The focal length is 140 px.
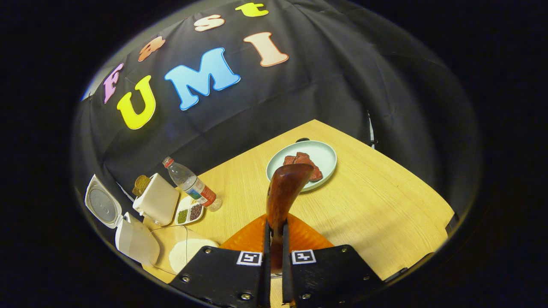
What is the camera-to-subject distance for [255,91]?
2.004 feet

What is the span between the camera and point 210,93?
0.561 m

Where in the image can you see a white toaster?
(156,199)

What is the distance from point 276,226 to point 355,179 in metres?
0.250

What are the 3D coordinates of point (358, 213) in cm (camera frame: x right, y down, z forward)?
(16.1, 12.5, 20.8)

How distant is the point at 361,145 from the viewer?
1.174 feet

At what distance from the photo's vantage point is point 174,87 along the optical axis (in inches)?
19.01

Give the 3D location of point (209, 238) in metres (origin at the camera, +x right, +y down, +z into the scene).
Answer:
(-0.176, 0.249, 0.273)

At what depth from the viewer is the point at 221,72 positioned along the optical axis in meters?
0.525

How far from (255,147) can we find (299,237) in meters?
0.558

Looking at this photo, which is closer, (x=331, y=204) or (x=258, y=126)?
(x=331, y=204)

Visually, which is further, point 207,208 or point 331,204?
point 207,208

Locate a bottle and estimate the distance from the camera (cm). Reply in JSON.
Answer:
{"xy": [190, 183], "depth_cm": 30.4}

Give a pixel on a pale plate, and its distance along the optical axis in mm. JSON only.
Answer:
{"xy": [327, 156], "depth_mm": 363}

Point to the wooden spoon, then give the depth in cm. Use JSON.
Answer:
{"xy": [283, 192], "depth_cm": 9.3}

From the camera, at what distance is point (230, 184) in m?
0.454

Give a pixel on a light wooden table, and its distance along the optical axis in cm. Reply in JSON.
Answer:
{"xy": [376, 201], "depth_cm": 20.8}

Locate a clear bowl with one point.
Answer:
[186,252]

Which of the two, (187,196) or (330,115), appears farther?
(330,115)

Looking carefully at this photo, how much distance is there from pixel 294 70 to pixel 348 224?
2.498ft

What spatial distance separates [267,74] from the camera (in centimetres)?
58.1

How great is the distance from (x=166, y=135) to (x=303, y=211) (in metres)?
0.783

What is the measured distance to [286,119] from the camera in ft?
2.349
